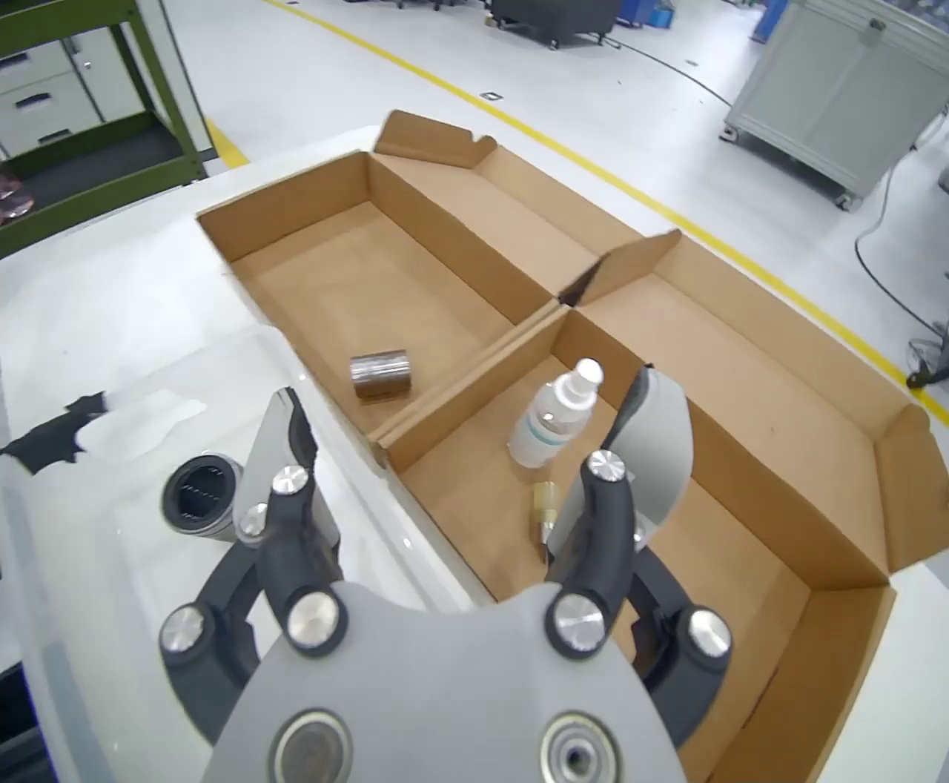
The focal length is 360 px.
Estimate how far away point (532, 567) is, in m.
0.27
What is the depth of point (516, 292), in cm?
35.7
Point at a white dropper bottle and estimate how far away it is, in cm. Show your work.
Position in the image: (558, 414)
Endpoints: (534, 397), (582, 429)
Size in the image = √((582 − 534)² + (429 − 397)²) = 58 px
Actual size ≈ 3.7 cm
Depth = focal length × actual size ÷ size in the image = 360 × 3.7 ÷ 58 = 23.0 cm
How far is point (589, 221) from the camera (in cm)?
48.2
